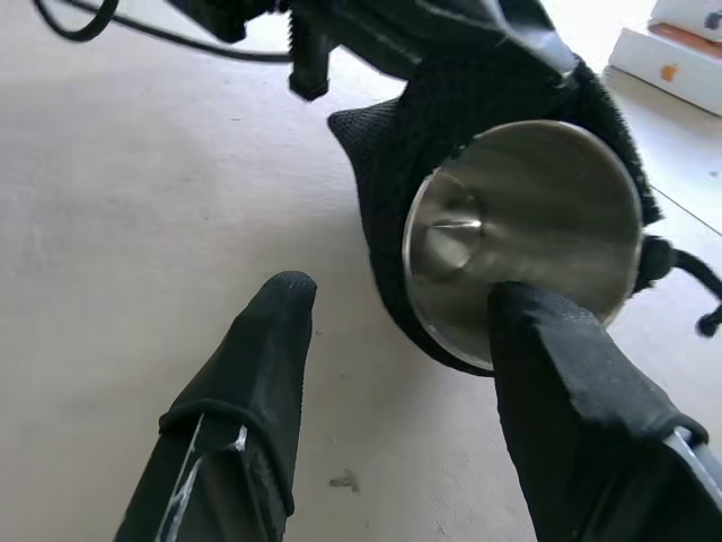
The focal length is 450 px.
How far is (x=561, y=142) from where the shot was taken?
10.8 centimetres

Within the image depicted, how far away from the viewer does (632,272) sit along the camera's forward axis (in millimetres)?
115

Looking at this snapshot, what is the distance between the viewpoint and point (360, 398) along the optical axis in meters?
0.150

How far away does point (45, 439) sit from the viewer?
5.46 inches

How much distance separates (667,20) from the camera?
0.322 meters

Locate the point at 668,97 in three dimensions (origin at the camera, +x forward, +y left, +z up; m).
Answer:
(0.307, -0.215, 0.120)

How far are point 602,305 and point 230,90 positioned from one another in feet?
0.834

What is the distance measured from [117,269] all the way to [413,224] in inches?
5.29

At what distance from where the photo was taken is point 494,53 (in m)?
0.093

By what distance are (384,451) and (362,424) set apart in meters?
0.011

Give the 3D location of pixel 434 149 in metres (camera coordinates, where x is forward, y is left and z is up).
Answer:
(0.102, -0.018, 0.028)

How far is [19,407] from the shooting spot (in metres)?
0.145

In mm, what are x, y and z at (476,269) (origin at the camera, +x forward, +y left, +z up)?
(148, -40, 1)

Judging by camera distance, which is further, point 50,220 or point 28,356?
point 50,220

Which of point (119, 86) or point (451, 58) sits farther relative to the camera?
point (119, 86)

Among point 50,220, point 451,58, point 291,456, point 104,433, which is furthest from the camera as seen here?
point 50,220

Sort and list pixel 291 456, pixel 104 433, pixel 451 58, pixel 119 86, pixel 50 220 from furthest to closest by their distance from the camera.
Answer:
pixel 119 86 > pixel 50 220 > pixel 104 433 > pixel 451 58 > pixel 291 456

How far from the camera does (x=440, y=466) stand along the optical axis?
0.451ft

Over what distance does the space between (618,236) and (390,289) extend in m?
0.061

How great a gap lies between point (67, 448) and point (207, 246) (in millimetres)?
92

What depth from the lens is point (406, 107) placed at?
10.4cm

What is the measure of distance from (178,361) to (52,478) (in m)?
0.048
